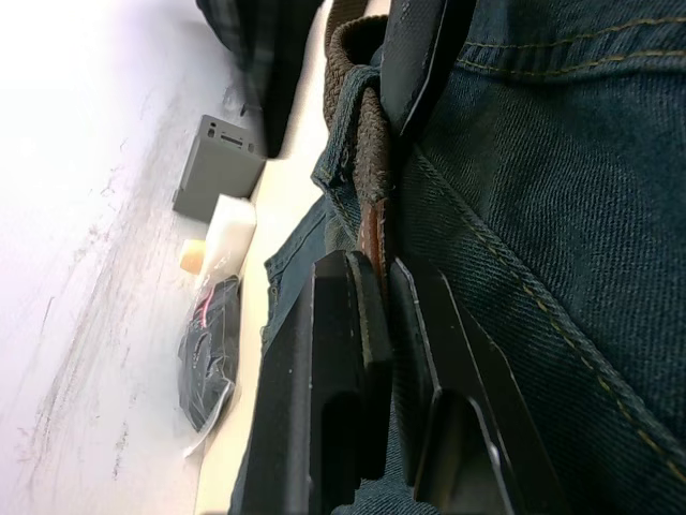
### Which sits in front relative to the camera, the spot at <143, 406> or the spot at <557, 215>?
the spot at <557, 215>

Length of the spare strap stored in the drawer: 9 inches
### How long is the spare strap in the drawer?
9 inches

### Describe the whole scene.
Black gripper fingers are close to a brown woven strap that passes through a loop on dark blue denim. The denim lies on a pale yellowish surface beside a scuffed white one. A grey box-like object, a white and orange item and something dark in clear plastic sit in the background.

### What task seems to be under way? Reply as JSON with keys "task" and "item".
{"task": "threading a belt through a loop", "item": "denim garment"}

### Between the spot at <243, 308> and the belt at <372, 161>, which is nearer the lens?
the belt at <372, 161>

### Is the spot at <116, 300> at a shallower depth than the spot at <549, 156>? Answer yes or no.
no

### Judging by depth only, is the spot at <54, 475> nearer to the viewer than the spot at <492, 260>? Answer yes or no.
no

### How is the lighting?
The white surface at the left is very bright and looks washed out towards the top, while the denim is darker.

